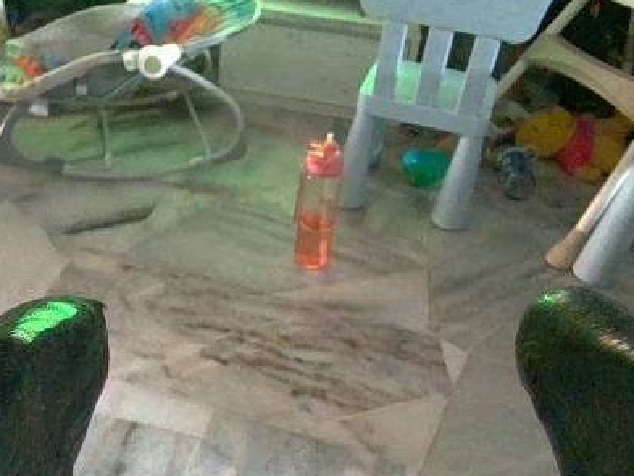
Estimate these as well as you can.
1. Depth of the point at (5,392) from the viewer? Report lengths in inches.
2.6 inches.
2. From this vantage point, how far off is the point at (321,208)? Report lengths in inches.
50.8 inches.
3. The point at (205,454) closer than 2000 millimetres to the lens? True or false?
True.
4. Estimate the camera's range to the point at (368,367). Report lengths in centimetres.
113.8 centimetres.
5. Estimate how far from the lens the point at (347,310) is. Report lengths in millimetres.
1258 millimetres.
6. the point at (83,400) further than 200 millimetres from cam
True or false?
False.
